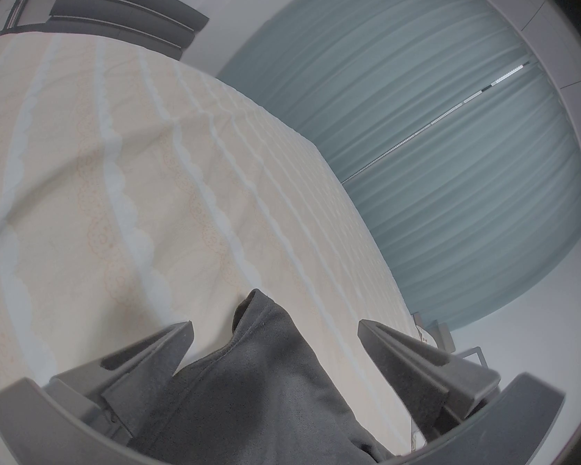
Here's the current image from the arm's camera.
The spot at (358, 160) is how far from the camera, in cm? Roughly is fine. 122cm
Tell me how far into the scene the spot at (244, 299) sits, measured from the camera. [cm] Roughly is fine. 13cm
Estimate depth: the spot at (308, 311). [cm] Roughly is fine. 19cm
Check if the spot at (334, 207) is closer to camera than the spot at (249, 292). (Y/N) N
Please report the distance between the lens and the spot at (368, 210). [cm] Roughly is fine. 130cm
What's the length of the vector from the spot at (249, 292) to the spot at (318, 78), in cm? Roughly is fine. 162cm
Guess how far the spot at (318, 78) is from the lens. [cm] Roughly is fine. 114cm
